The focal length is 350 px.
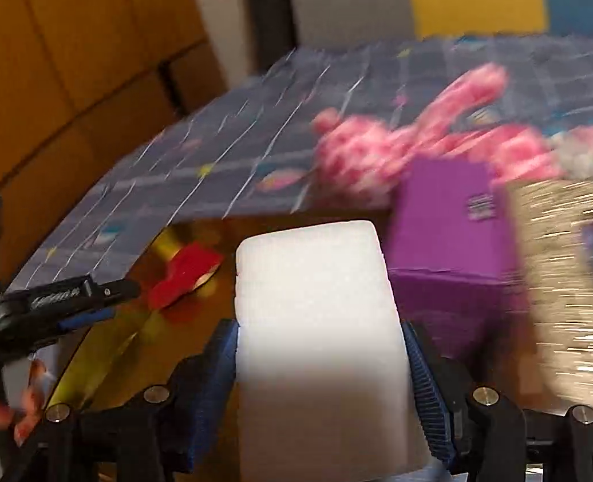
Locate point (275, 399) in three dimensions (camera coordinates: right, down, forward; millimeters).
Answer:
(-7, 48, 99)

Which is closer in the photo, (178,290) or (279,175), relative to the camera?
(178,290)

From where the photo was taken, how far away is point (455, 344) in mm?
176

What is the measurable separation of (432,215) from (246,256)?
0.322 feet

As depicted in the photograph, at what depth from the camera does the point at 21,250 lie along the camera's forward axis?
68.4 centimetres

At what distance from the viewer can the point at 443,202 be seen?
17.6cm

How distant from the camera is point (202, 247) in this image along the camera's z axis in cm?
37.1

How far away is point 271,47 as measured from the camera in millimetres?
1076

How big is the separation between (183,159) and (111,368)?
0.47 m

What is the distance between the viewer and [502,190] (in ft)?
0.59

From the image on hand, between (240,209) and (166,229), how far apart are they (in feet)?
0.35

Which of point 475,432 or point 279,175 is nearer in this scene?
point 475,432

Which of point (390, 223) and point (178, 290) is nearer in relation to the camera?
point (390, 223)

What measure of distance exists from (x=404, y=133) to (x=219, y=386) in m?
0.31

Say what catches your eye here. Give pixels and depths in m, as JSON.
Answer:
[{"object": "purple box", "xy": [449, 256], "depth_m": 0.150}, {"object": "plush", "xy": [380, 153], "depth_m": 0.301}, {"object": "white foam block", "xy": [323, 348], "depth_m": 0.105}]

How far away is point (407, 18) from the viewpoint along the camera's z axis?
794 mm

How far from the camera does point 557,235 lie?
0.481 feet

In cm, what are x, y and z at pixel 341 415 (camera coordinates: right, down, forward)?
(1.2, 5.1, 9.4)
